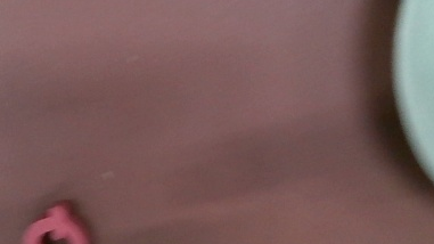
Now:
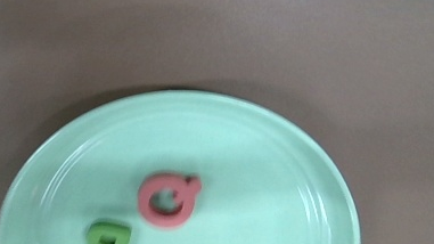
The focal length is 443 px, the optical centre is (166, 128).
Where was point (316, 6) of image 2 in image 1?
out of view
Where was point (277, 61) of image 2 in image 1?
out of view
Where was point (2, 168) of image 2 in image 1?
out of view
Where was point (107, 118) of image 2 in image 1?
out of view
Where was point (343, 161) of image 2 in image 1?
out of view
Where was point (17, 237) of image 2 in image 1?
[412, 42]
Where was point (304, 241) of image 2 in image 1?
out of view
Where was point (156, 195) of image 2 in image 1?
out of view
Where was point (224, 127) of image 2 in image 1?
out of view
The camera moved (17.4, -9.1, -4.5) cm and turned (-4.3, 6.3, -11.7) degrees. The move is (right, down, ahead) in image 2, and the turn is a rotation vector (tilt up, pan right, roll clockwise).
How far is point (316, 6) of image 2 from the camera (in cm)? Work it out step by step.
Match in image 1: out of view, so can't triangulate
Depth ≈ 22.1 cm
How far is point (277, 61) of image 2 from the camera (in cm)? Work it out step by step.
Match in image 1: out of view, so can't triangulate
Depth ≈ 23.0 cm
